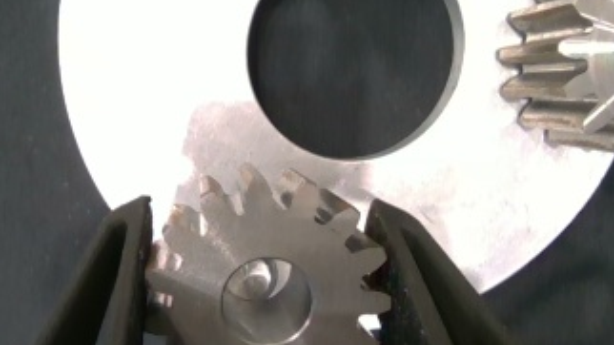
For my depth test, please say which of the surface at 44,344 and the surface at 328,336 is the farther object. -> the surface at 328,336
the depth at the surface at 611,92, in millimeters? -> 133 millimeters
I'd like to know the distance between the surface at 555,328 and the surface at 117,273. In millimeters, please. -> 130 millimeters
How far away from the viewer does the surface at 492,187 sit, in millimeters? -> 157 millimeters
